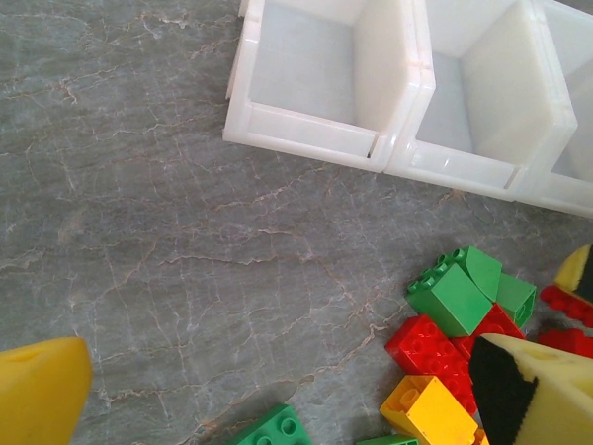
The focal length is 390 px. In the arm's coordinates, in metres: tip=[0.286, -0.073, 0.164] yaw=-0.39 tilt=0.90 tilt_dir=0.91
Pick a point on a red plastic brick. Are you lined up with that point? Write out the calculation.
Red plastic brick: at (497, 321)
Going straight down, the gripper lands at: (197, 369)
Gap right in the image ≈ 0.205 m
Gap up in the image ≈ 0.030 m
Image right, in the arm's axes = (cos(yaw), sin(yaw)) = (cos(-0.39), sin(-0.39)) = (0.925, -0.380)
Image up, in the arm's axes = (-sin(yaw), cos(yaw)) = (0.380, 0.925)
Move = gap right · image right + gap up · image up = 0.205 · (0.925, -0.380) + 0.030 · (0.380, 0.925) = (0.201, -0.050) m
New position = tip + move = (0.286, -0.073) + (0.201, -0.050) = (0.487, -0.123) m
Length of the move = √(0.201² + (-0.050)²) = 0.207 m
Lined up (within 0.02 m)? 0.207 ≥ 0.02, so no
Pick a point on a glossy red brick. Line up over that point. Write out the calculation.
Glossy red brick: at (571, 341)
Going straight down, the gripper lands at: (197, 369)
Gap right in the image ≈ 0.266 m
Gap up in the image ≈ 0.018 m
Image right, in the arm's axes = (cos(yaw), sin(yaw)) = (cos(-0.39), sin(-0.39)) = (0.925, -0.380)
Image up, in the arm's axes = (-sin(yaw), cos(yaw)) = (0.380, 0.925)
Move = gap right · image right + gap up · image up = 0.266 · (0.925, -0.380) + 0.018 · (0.380, 0.925) = (0.253, -0.084) m
New position = tip + move = (0.286, -0.073) + (0.253, -0.084) = (0.539, -0.157) m
Length of the move = √(0.253² + (-0.084)²) = 0.267 m
Lined up already (within 0.02 m)? 0.267 ≥ 0.02, so no
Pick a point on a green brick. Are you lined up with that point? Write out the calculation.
Green brick: at (445, 295)
Going straight down, the gripper lands at: (197, 369)
Gap right in the image ≈ 0.156 m
Gap up in the image ≈ 0.046 m
Image right, in the arm's axes = (cos(yaw), sin(yaw)) = (cos(-0.39), sin(-0.39)) = (0.925, -0.380)
Image up, in the arm's axes = (-sin(yaw), cos(yaw)) = (0.380, 0.925)
Move = gap right · image right + gap up · image up = 0.156 · (0.925, -0.380) + 0.046 · (0.380, 0.925) = (0.162, -0.017) m
New position = tip + move = (0.286, -0.073) + (0.162, -0.017) = (0.448, -0.090) m
Length of the move = √(0.162² + (-0.017)²) = 0.163 m
Lined up (within 0.02 m)? 0.163 ≥ 0.02, so no
